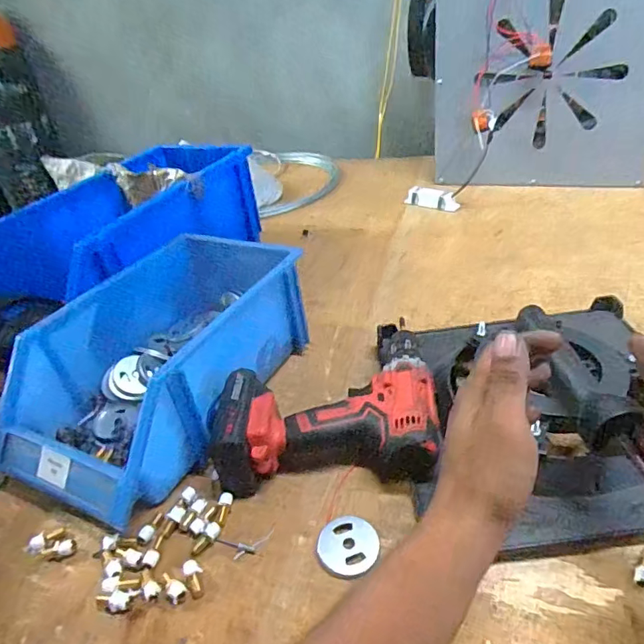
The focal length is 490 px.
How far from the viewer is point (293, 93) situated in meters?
1.336

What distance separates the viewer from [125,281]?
611 mm

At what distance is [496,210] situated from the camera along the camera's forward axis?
3.076 feet

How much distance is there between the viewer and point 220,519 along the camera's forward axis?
17.27 inches

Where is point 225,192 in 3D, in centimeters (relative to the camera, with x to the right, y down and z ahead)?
(-15.4, -20.6, 80.1)

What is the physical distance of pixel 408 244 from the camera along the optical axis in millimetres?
869

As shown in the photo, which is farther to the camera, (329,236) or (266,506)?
(329,236)

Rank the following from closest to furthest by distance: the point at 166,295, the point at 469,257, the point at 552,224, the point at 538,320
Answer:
the point at 538,320 < the point at 166,295 < the point at 469,257 < the point at 552,224

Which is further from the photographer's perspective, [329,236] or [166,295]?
[329,236]

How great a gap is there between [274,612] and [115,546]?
15.3 cm

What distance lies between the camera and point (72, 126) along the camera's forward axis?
1561 millimetres

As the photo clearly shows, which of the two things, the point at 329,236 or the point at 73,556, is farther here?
the point at 329,236

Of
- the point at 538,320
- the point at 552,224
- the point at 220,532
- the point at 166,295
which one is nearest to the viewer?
the point at 220,532

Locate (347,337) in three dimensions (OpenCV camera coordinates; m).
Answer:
(0.034, 0.021, 0.659)

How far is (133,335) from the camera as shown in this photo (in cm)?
63.8

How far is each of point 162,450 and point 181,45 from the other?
124.5 cm

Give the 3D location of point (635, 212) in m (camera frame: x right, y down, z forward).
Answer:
(0.556, -0.193, 0.867)

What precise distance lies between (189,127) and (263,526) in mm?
1271

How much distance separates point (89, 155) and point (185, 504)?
143.2 centimetres

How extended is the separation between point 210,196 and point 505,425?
2.057 feet

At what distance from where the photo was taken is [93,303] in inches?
22.08

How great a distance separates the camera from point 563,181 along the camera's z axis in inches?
38.86

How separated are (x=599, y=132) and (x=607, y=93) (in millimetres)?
67
